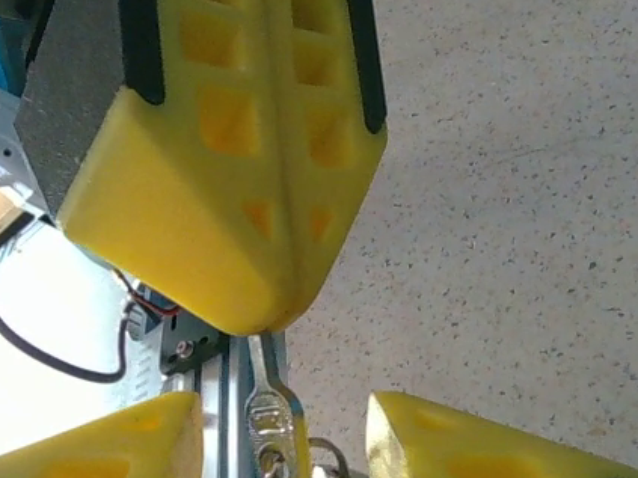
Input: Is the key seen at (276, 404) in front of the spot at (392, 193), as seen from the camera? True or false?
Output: true
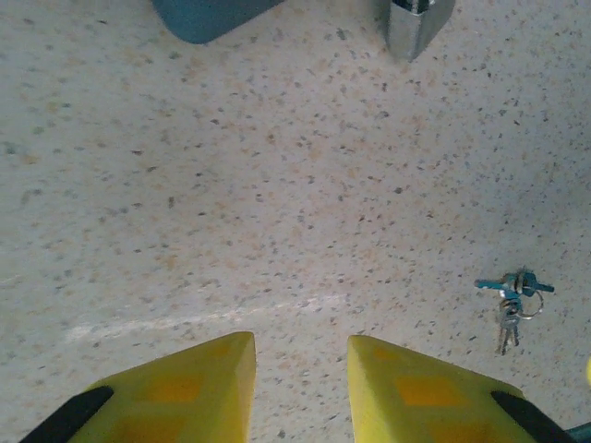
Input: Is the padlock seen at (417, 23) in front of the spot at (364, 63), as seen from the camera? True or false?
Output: true
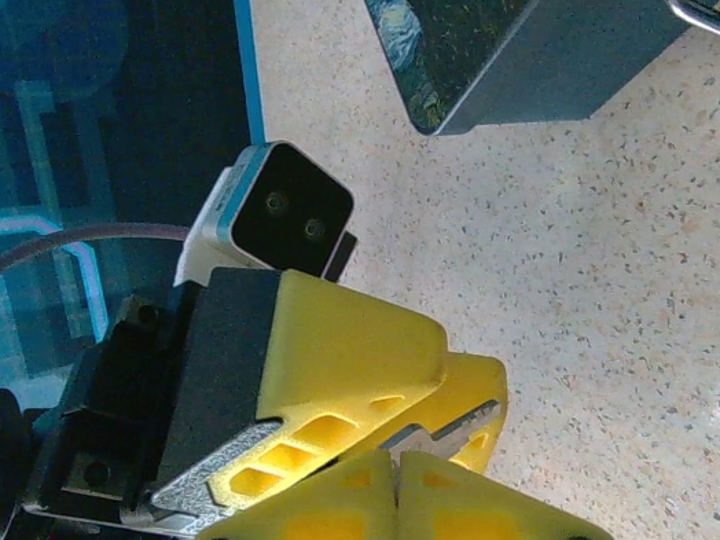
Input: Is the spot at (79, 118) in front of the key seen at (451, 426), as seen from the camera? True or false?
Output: false
